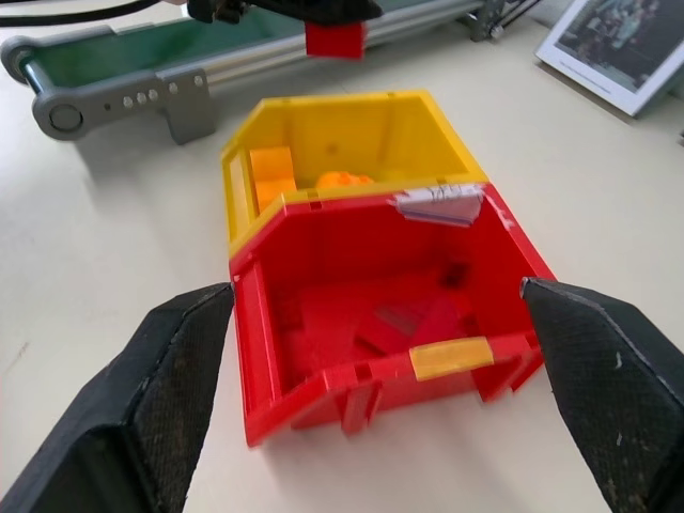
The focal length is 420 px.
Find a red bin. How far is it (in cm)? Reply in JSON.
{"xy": [321, 397], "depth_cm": 18.3}
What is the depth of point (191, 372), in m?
0.075
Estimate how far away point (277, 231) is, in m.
0.254
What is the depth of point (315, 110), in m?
0.338
